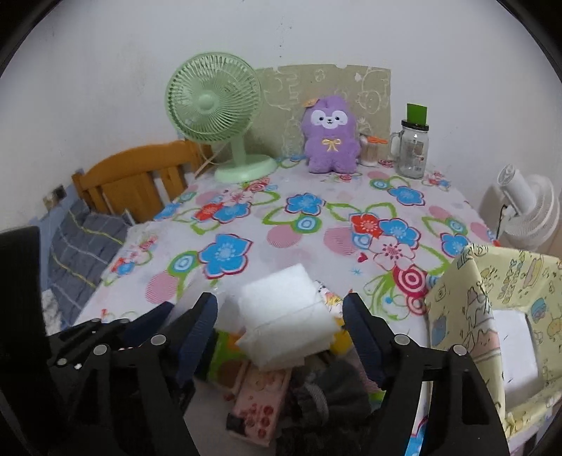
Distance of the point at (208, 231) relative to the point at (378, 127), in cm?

Looks like 52.7 cm.

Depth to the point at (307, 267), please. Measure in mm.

About 270 mm.

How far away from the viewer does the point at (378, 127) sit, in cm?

I'd estimate 50.9 cm.

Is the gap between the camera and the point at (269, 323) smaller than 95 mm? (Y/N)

N

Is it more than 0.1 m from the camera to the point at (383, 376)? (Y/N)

N

